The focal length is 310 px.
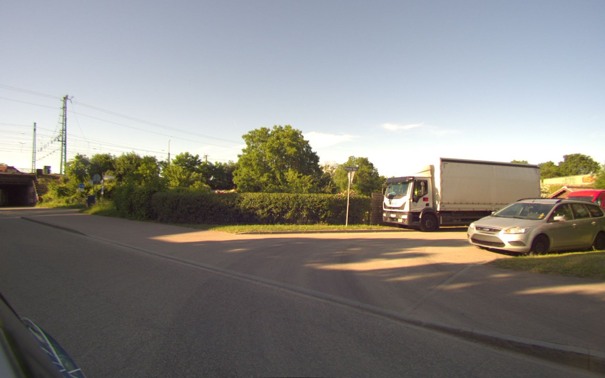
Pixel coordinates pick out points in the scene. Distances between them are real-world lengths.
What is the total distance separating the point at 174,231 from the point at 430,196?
12592 millimetres

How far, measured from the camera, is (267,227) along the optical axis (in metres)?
16.4

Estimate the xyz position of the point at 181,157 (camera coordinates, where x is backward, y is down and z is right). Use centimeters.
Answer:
(-7761, -724, -2883)

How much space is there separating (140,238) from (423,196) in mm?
12813

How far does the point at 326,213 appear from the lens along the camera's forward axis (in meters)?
16.6

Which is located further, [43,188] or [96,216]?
[43,188]

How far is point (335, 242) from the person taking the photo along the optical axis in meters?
11.4

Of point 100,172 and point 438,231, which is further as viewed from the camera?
point 100,172

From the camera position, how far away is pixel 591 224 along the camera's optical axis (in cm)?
842

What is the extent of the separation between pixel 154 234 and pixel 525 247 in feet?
44.4

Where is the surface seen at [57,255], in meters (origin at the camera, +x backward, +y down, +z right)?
(-8.65, 1.82, -6.60)

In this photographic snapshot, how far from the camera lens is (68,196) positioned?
1939 inches

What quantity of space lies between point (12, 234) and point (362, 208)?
16.7 metres

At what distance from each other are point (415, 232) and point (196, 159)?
7174 cm

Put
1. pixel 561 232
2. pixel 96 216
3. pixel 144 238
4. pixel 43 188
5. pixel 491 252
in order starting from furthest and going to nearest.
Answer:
pixel 43 188 → pixel 96 216 → pixel 144 238 → pixel 491 252 → pixel 561 232

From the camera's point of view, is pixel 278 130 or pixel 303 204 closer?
pixel 303 204

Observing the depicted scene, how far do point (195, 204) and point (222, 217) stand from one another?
1693mm

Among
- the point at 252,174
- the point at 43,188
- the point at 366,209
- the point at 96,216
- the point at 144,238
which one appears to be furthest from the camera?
the point at 43,188

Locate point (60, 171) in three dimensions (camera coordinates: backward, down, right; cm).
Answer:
(-6332, -325, -4789)

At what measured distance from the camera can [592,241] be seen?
850 centimetres

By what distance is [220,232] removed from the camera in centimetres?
1388

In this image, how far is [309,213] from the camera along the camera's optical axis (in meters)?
16.6

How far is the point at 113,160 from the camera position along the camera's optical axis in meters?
63.6
